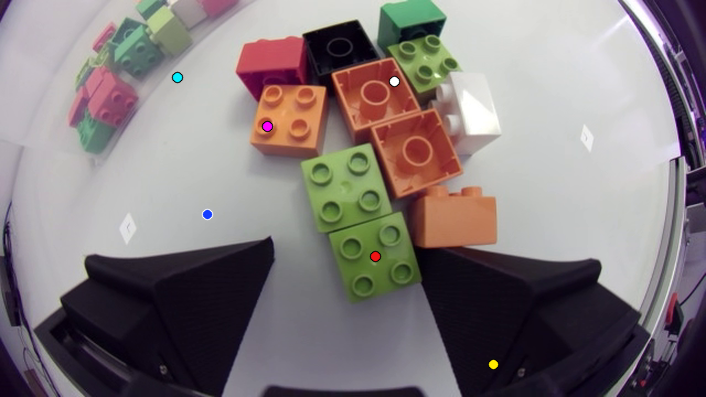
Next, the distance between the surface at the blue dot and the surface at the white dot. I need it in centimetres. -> 11.9 centimetres
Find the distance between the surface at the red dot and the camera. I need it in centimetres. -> 9.6 centimetres
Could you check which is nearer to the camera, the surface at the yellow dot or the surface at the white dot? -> the surface at the yellow dot
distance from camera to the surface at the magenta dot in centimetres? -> 10.9 centimetres
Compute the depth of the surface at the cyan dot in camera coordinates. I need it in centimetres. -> 14.2 centimetres
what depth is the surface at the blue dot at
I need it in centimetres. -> 12.3 centimetres
